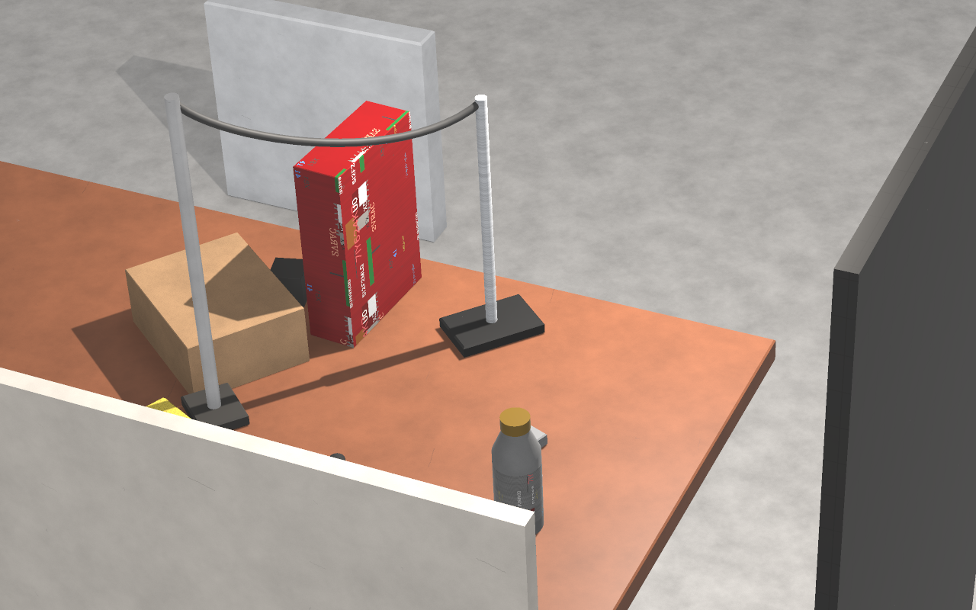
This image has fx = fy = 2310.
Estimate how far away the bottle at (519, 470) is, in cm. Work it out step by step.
Real size ≈ 4.8 cm
Endpoints: (493, 471), (541, 470)
Size in pixels = √((541 - 493)² + (471 - 470)²) = 48 px
Distance = focal length · real size / size in pixels = 2310 · 4.8 / 48 = 231.0 cm
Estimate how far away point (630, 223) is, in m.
4.266
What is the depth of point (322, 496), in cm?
198.4
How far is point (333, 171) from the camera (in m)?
2.461
